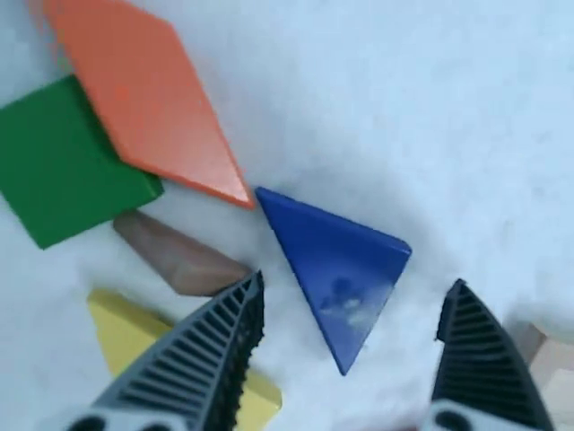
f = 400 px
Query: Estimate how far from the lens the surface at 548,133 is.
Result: 11.5 cm
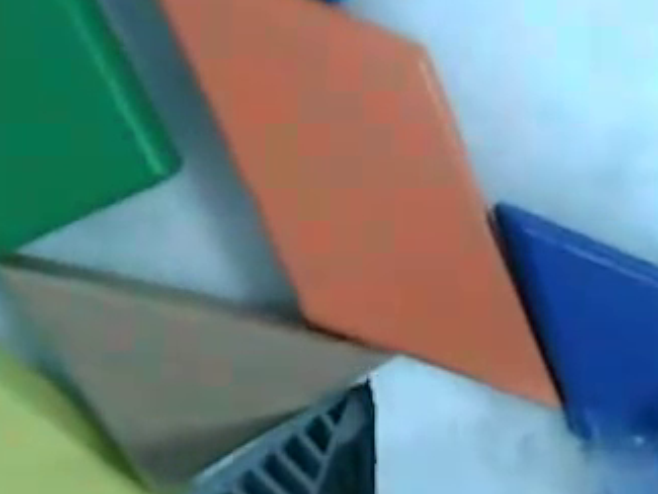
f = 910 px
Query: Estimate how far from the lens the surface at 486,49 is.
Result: 10.7 cm
